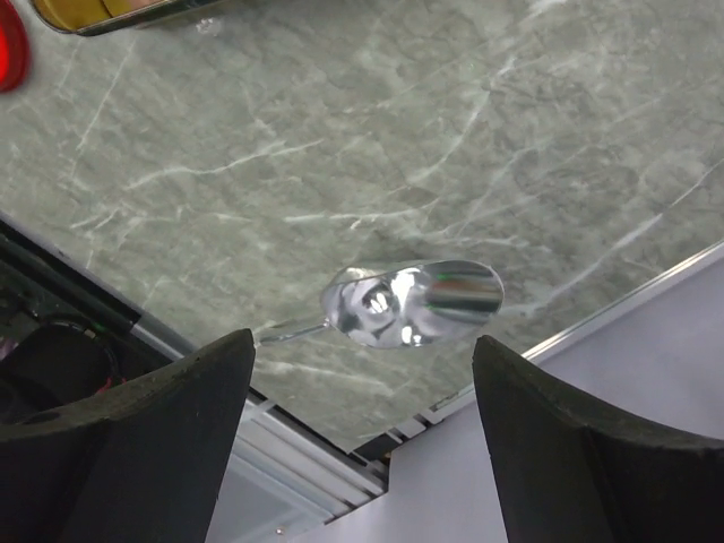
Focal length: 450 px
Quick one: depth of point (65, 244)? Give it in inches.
12.1 inches
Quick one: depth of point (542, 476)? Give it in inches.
3.5 inches
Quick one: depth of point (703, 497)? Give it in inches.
1.9 inches
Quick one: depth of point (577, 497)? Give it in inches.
3.0 inches
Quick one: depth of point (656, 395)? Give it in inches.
11.2 inches
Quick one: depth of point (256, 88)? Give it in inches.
9.5 inches
